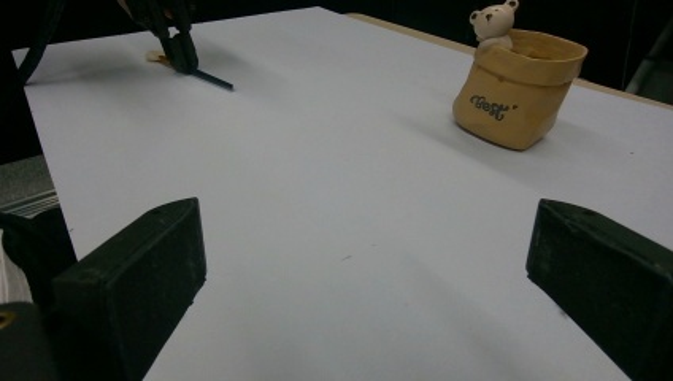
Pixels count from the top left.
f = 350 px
What is the distance between pixel [175, 86] and the tan sack-shaped holder at [518, 86], measured point to point?
=> 33.9 centimetres
Pixel [145, 103] to pixel [535, 346], how far?
=> 37.4 centimetres
Please tell me the depth of pixel [649, 353] as seen from the camera.
=> 6.4 centimetres
Say how much deeper the tan sack-shaped holder at [518, 86] sits than pixel [107, 211].
=> 3.6 centimetres
When you look at this picture and think about how far things are from the camera, which would you say is nearer, pixel [535, 346] or pixel [145, 103]?
=> pixel [535, 346]
Estimate the camera's range to pixel [646, 272].
=> 6.3 centimetres
What's the distance from my viewpoint to pixel [175, 86]?
=> 37.9 centimetres
